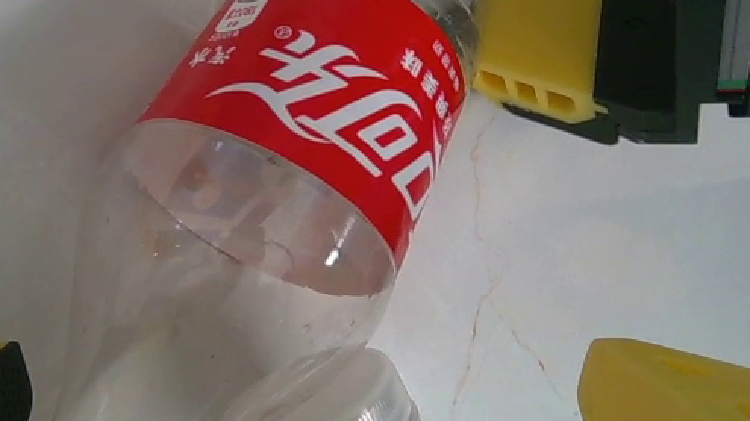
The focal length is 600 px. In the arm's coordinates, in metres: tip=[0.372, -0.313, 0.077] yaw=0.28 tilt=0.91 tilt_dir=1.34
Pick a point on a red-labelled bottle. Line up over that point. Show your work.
Red-labelled bottle: pixel (315, 112)
Going straight down, the gripper lands at: (254, 367)
Offset right in the image: about 0.002 m
Offset up in the image: about 0.043 m
Image right, in the arm's axes = (cos(yaw), sin(yaw)) = (cos(0.28), sin(0.28)) = (0.961, 0.276)
Image up, in the arm's axes = (-sin(yaw), cos(yaw)) = (-0.276, 0.961)
Move = offset right * image right + offset up * image up = 0.002 * (0.961, 0.276) + 0.043 * (-0.276, 0.961) = (-0.010, 0.042) m
Target = tip + move = (0.372, -0.313) + (-0.010, 0.042) = (0.362, -0.271) m
Length of the move = sqrt((-0.010)^2 + 0.042^2) = 0.043 m
Lined up already (within 0.02 m)? 0.043 >= 0.02, so no
